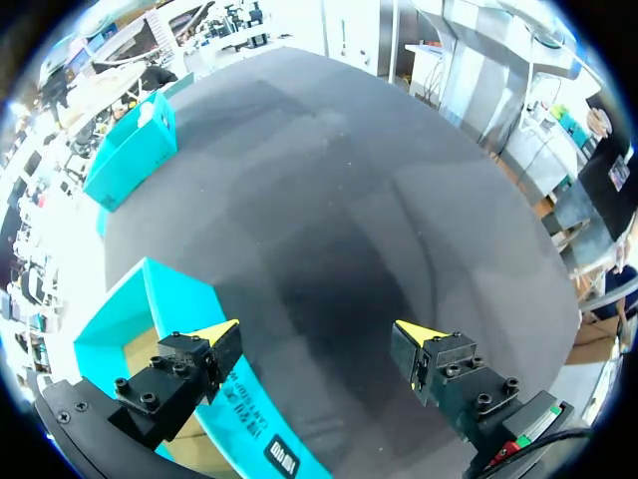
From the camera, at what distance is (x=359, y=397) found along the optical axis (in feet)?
0.729

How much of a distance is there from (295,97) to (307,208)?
0.373 meters

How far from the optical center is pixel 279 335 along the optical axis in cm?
26.4

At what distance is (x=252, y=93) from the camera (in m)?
0.517

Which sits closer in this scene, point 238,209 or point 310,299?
point 310,299

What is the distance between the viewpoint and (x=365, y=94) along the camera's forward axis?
0.456 meters

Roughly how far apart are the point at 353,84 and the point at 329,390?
715mm

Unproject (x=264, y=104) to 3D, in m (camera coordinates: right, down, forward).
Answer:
(-0.144, -0.385, 0.476)

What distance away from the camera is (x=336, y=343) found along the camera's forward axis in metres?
0.254

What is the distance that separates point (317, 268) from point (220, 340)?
21.6cm

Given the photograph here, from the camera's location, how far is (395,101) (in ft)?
1.432

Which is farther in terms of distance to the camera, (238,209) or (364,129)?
(364,129)

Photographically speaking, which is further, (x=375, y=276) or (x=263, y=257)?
(x=263, y=257)

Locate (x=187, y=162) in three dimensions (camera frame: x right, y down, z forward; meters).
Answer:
(-0.317, -0.202, 0.420)

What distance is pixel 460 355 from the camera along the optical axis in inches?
2.32

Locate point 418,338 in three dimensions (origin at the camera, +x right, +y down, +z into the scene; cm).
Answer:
(4.6, 4.3, 8.2)

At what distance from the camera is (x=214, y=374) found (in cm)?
7.1

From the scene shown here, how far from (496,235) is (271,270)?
1.310 ft

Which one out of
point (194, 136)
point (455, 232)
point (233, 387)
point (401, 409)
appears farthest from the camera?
point (194, 136)

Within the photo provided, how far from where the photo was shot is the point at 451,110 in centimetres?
57.5

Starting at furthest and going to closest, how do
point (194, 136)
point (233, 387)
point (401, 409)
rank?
point (194, 136), point (401, 409), point (233, 387)

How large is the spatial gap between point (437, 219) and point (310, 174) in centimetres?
23.0

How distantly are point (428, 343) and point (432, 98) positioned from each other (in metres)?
1.350
